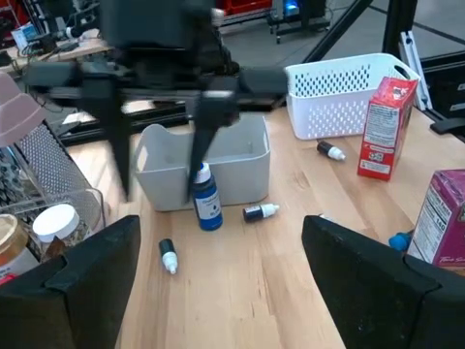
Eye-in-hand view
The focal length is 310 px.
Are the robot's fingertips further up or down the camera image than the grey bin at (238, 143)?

Down

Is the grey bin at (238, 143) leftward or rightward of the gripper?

Right

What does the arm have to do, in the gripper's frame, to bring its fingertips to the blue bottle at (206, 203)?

0.3 cm right, 10.9 cm down, 26.1 cm forward

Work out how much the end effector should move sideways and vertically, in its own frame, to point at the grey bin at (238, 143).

5.8 cm right, 6.7 cm down

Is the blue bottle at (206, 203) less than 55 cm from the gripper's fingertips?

Yes

